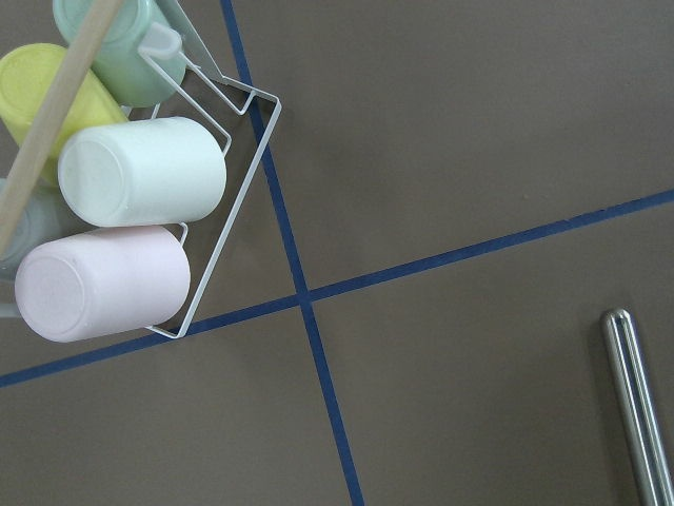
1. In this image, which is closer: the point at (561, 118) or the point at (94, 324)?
The point at (94, 324)
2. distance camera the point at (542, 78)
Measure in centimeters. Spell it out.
Forty-three centimetres
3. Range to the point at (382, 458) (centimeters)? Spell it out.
Forty-one centimetres
